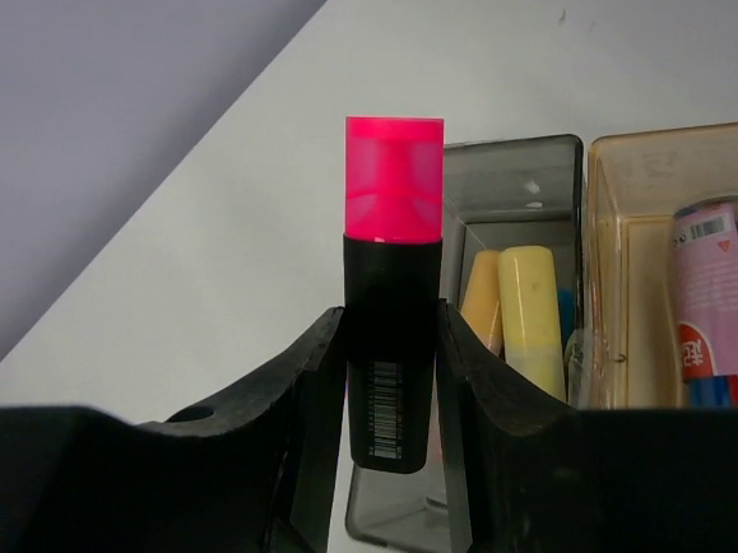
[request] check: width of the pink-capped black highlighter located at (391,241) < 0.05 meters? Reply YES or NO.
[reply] YES
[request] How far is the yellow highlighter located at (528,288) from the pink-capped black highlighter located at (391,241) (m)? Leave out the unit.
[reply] 0.10
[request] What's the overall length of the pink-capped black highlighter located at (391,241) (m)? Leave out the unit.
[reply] 0.10
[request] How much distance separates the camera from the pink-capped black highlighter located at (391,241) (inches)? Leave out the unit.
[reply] 5
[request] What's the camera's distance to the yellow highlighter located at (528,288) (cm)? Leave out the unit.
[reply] 21
